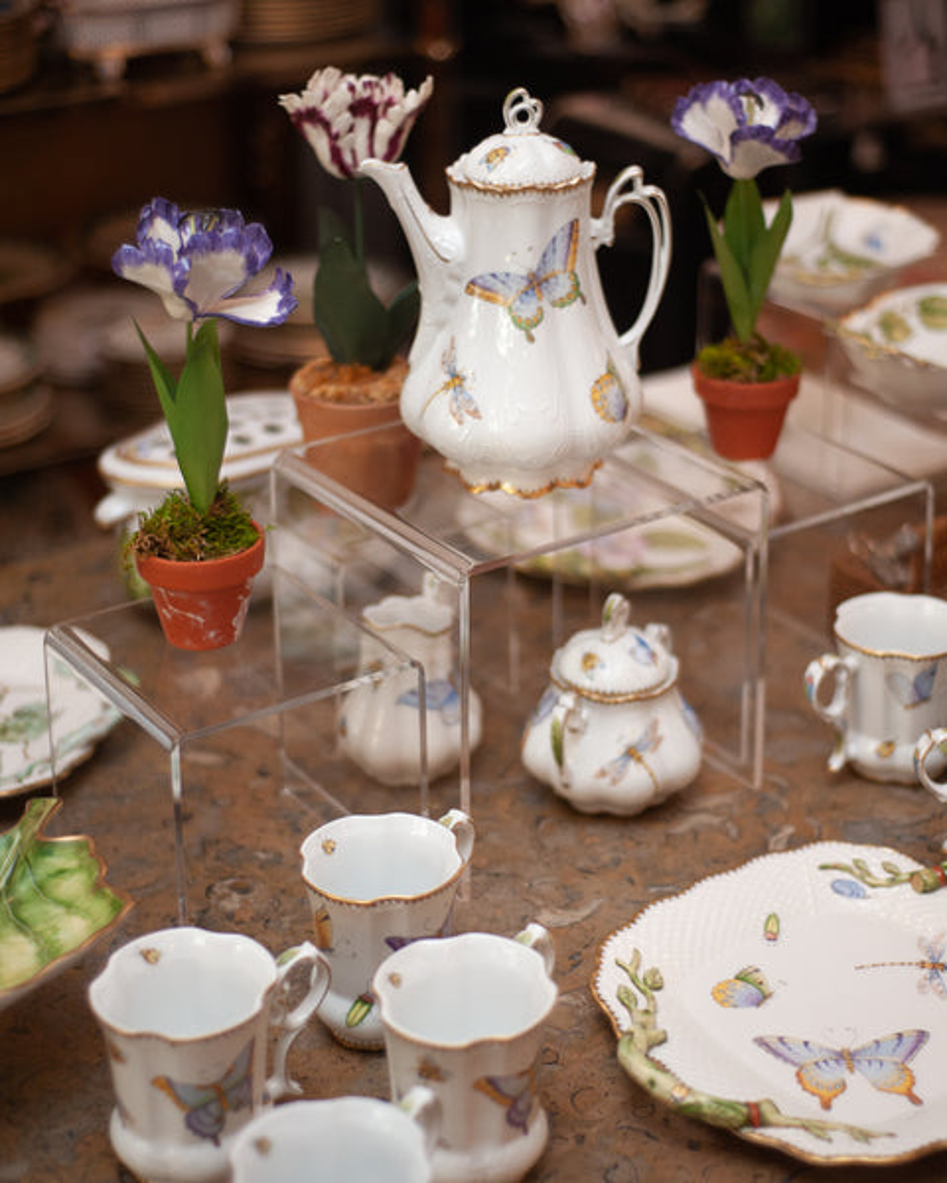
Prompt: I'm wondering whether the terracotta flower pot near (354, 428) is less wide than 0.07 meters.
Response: No.

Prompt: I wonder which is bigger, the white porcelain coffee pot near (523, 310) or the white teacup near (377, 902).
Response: The white porcelain coffee pot.

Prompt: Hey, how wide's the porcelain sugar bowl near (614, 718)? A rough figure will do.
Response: 0.1 meters.

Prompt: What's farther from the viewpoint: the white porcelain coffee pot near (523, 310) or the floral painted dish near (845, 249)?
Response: The floral painted dish.

